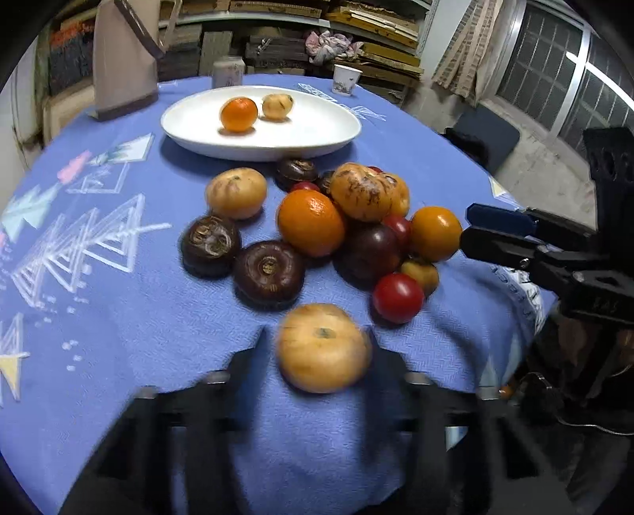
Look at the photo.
The breadth of the tan fruit is about 4.1 cm.
The range from the camera to the tan fruit is 9.7 cm.
